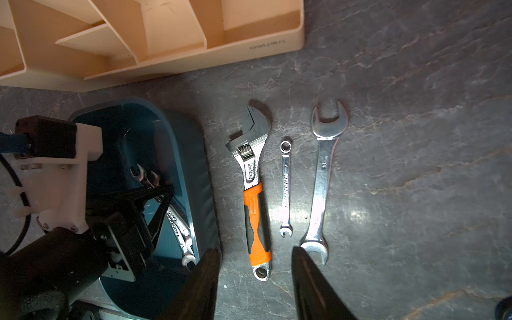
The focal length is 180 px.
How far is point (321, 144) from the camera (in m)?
0.191
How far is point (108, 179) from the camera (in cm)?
25.8
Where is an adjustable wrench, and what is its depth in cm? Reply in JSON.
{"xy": [244, 147], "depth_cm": 20.6}
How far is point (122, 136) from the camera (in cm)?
26.5
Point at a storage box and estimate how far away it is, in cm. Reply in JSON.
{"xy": [80, 46], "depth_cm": 19.4}
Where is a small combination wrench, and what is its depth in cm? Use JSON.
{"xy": [178, 224], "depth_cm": 26.5}
